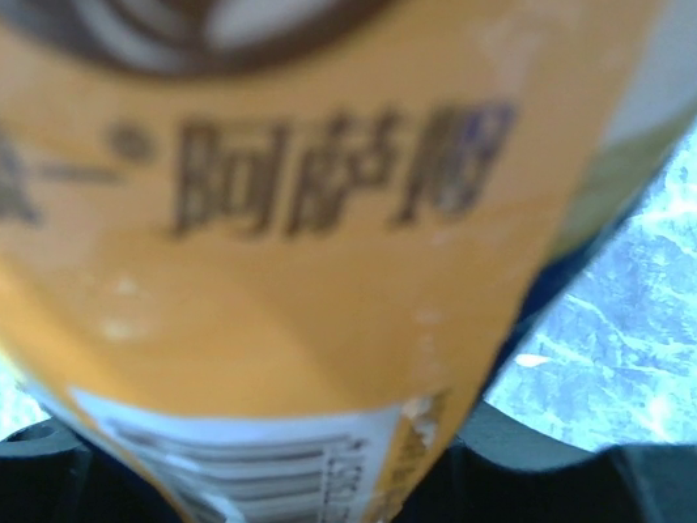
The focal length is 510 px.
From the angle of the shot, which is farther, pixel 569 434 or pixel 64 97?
pixel 569 434

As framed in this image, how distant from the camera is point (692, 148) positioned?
0.974ft

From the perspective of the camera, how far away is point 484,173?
45 millimetres

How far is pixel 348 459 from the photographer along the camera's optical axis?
0.200 feet

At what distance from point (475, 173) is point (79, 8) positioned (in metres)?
0.034

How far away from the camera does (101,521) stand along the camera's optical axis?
0.214ft

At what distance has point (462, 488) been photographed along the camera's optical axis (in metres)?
0.066

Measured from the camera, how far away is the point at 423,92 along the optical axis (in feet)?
0.137

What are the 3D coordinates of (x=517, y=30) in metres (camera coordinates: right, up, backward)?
(0.013, 0.018, -0.041)

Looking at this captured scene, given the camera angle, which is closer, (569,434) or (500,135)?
(500,135)

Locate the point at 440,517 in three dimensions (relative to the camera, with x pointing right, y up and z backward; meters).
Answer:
(0.013, -0.038, -0.074)

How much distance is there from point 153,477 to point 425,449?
0.036 m

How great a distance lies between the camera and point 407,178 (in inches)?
1.74

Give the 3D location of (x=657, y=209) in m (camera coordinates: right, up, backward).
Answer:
(0.172, 0.029, -0.293)

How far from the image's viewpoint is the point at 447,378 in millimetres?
58

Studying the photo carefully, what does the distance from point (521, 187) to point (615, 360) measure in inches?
10.72

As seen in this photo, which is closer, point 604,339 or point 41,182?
point 41,182

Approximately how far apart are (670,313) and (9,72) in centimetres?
31.4

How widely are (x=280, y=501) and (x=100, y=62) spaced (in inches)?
2.16

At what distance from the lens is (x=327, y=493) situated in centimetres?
6.6

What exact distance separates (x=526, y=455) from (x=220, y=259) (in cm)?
5.1
